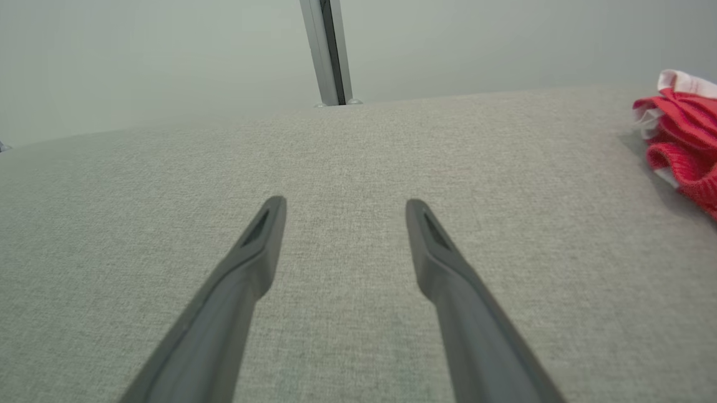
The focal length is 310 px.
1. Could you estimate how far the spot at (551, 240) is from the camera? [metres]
Approximately 0.173m.
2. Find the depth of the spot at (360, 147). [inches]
Approximately 10.7in.
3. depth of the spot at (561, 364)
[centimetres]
Approximately 12.9cm.
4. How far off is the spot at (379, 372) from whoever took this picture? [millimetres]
Approximately 135mm.
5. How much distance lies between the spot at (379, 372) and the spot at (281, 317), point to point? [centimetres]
Approximately 5.6cm.
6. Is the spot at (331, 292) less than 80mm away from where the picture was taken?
No.
